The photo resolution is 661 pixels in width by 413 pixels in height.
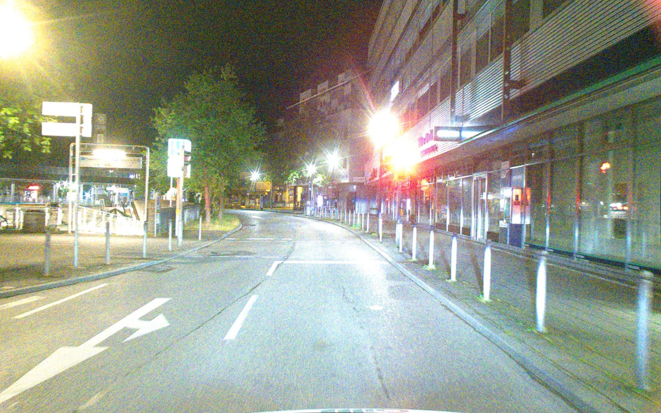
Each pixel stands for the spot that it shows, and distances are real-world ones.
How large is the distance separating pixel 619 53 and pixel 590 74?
3.06 feet

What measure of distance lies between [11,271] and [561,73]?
38.0 ft

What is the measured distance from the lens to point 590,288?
32.2 ft

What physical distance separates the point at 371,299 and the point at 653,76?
17.8 ft

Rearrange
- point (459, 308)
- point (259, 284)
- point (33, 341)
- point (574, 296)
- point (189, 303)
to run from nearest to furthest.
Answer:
1. point (33, 341)
2. point (459, 308)
3. point (189, 303)
4. point (574, 296)
5. point (259, 284)

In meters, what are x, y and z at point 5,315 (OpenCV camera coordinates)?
(-4.41, 1.43, 7.42)

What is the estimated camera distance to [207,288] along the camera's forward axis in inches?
394

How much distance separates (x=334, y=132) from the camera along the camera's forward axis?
64491mm

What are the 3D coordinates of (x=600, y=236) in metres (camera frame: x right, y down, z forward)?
(6.26, 0.75, 13.16)

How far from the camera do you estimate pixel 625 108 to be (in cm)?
1152

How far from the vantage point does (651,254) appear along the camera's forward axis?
11648mm

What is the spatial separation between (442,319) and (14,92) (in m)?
12.8

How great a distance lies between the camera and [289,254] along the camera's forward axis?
16.6 metres

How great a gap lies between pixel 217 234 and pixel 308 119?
39.6 m

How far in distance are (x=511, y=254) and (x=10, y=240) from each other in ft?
54.2

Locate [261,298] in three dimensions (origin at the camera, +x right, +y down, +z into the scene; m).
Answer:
(-1.19, 1.45, 8.87)

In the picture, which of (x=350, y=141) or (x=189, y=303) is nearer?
(x=189, y=303)

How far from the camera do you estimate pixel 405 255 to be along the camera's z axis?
614 inches

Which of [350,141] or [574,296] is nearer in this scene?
[574,296]

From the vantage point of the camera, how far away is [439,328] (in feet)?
22.5

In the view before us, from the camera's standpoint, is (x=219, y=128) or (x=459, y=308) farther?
(x=219, y=128)

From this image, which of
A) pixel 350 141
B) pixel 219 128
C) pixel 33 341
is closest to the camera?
pixel 33 341

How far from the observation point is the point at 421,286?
10.4m
